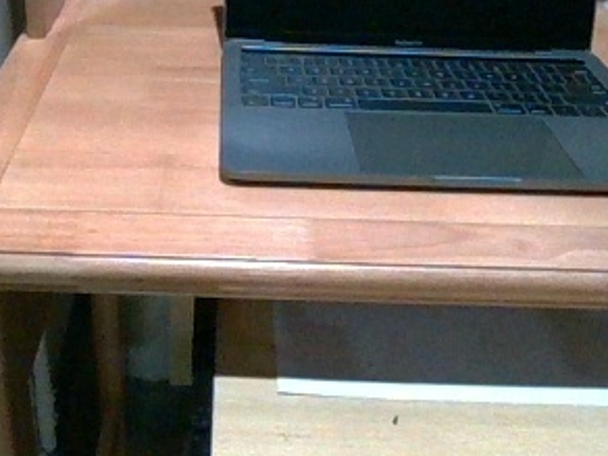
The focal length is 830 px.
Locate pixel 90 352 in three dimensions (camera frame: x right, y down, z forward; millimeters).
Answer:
(-256, 149, 987)

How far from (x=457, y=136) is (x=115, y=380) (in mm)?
631

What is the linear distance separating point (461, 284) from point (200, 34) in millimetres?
341

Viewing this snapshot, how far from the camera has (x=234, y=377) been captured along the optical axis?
0.443 metres

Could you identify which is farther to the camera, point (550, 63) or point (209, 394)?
point (550, 63)

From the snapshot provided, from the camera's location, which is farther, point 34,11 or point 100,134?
point 34,11

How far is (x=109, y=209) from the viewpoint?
0.432 metres

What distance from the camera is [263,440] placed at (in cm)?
40.8

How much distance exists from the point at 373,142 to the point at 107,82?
19.6 cm

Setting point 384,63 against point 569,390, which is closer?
point 569,390

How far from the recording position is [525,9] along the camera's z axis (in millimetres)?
656

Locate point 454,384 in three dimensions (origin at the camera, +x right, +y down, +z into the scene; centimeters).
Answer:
(7.8, 8.1, 45.1)

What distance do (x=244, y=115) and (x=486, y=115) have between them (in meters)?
0.155

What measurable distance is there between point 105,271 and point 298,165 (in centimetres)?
13.1

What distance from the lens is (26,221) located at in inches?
16.43

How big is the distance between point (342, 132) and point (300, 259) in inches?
5.25

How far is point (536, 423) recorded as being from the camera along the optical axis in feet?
1.423

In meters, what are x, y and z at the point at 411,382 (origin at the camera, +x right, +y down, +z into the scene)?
(0.055, 0.080, 0.449)

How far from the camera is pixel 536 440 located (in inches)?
16.70

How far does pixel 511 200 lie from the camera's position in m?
0.468

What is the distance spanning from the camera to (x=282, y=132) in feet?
1.651
